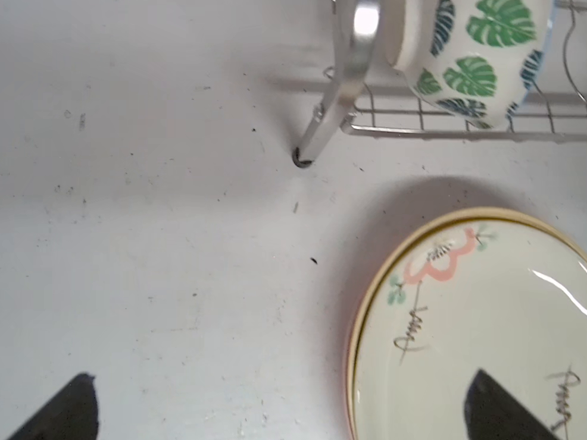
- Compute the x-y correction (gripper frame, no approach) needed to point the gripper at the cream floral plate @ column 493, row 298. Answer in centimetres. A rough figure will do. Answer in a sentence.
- The in-plane displacement from the gripper axis to the cream floral plate @ column 493, row 298 amounts to 15 centimetres right and 11 centimetres down.
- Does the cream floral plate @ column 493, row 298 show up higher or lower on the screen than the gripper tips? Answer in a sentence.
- The cream floral plate @ column 493, row 298 is higher in the picture.
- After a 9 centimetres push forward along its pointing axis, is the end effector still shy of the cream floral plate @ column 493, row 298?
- yep
